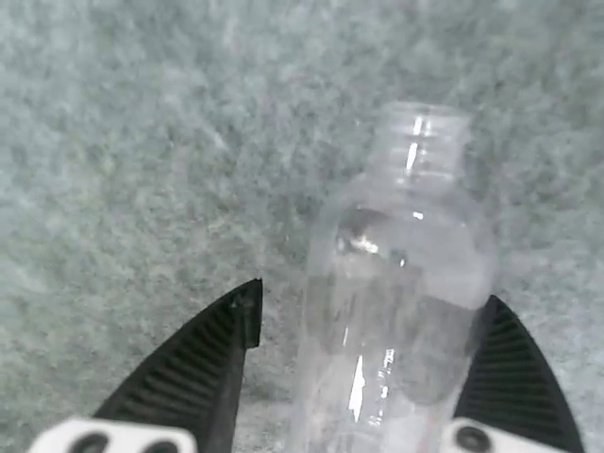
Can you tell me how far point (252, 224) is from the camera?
12.1cm

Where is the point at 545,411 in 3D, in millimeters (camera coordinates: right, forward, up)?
(45, 82, -35)

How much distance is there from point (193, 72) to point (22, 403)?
0.427ft

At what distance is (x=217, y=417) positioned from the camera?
0.086 meters

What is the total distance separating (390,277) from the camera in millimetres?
120

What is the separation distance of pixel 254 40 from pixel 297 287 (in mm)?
69

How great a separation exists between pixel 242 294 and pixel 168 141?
0.156ft

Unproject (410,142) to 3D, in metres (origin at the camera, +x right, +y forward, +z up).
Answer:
(0.026, 0.110, 0.022)

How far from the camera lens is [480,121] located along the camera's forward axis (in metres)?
0.110

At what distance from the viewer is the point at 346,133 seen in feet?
0.365

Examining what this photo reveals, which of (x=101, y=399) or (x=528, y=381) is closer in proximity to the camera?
(x=528, y=381)

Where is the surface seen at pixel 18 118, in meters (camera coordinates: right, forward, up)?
(-0.076, 0.111, 0.028)

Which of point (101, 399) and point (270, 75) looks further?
point (101, 399)

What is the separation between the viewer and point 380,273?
12.0 cm

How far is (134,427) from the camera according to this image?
7.4 cm

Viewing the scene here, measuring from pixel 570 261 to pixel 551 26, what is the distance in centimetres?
6.5

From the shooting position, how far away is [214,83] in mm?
107

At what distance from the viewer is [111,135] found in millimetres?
112

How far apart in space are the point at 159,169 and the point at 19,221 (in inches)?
1.76

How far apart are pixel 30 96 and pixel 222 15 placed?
0.054 meters
